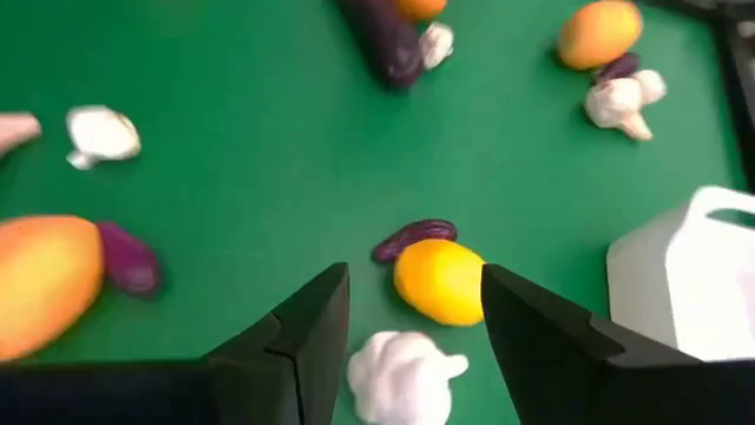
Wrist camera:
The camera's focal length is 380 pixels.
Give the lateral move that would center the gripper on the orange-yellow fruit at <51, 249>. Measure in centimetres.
About 16.9 cm left, I think.

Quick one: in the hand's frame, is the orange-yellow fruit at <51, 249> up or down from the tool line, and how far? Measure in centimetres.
Move 2.4 cm down.

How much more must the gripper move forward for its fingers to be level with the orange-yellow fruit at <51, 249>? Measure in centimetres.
Roughly 6.8 cm ahead of the tips.

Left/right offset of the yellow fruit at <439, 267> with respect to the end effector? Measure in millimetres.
That's 24 mm right.

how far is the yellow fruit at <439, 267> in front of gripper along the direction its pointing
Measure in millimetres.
Roughly 98 mm.

